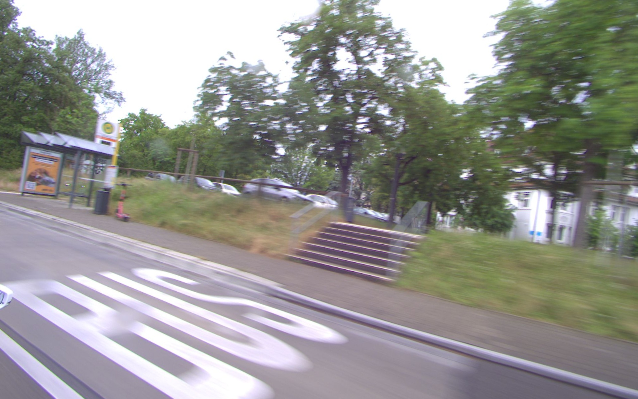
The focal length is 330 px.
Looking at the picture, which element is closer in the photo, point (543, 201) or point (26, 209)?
point (26, 209)

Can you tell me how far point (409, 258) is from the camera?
7778 millimetres

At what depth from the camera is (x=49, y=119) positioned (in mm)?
24475

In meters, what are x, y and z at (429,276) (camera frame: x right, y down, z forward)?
(2.37, 1.42, 7.13)

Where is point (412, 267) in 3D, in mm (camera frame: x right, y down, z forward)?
(2057, 1268, 7315)

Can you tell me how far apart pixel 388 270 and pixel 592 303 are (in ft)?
12.3

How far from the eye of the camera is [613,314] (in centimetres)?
568

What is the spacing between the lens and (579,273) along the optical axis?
7014 mm

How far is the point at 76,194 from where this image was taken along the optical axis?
14887mm

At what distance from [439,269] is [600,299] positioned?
2.77 metres

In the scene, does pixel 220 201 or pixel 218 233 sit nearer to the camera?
pixel 218 233

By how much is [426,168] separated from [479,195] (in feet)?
15.2

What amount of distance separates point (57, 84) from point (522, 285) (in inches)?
1206

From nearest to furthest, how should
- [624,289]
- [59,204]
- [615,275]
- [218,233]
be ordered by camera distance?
1. [624,289]
2. [615,275]
3. [218,233]
4. [59,204]

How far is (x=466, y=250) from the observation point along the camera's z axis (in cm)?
780

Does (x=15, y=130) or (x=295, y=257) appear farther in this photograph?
(x=15, y=130)

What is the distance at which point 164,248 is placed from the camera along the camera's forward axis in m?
7.24

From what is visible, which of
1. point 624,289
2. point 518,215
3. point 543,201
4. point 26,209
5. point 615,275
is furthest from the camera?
point 518,215

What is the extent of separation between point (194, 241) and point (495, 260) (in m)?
7.61

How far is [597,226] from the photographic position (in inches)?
1308

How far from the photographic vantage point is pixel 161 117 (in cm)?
6033

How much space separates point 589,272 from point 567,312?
6.31ft

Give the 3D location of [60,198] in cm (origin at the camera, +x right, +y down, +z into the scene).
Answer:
(-1296, -48, 1633)
